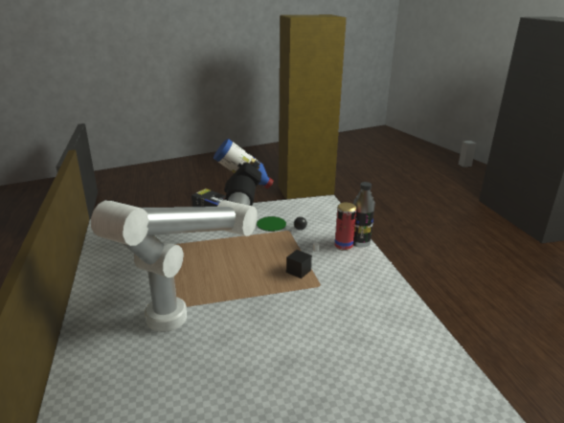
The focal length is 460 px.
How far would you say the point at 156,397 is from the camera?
85.8 cm

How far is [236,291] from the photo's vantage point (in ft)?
3.79

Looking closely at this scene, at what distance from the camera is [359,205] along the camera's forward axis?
129.8cm

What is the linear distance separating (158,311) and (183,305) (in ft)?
0.19

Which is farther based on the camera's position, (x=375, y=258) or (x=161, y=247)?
(x=375, y=258)

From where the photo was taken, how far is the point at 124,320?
1.05 metres

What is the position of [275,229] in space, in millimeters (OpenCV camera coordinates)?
(-22, 56, 1437)

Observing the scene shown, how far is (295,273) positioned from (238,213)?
0.27 meters

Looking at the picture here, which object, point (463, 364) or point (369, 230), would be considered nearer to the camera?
point (463, 364)

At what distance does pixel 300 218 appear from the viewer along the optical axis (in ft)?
4.66

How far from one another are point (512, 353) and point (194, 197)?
1583 mm

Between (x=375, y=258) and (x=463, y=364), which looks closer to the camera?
(x=463, y=364)

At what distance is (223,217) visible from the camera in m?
1.00

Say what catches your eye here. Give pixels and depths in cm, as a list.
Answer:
- bottle [364,216]: 130.7 cm
- coaster [271,223]: 147.1 cm

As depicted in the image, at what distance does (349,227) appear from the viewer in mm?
1297

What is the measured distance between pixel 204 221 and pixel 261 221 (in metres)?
0.53

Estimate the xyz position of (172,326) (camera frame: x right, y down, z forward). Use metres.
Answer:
(-0.242, 0.256, 1.014)

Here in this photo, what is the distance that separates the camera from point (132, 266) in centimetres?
124.7
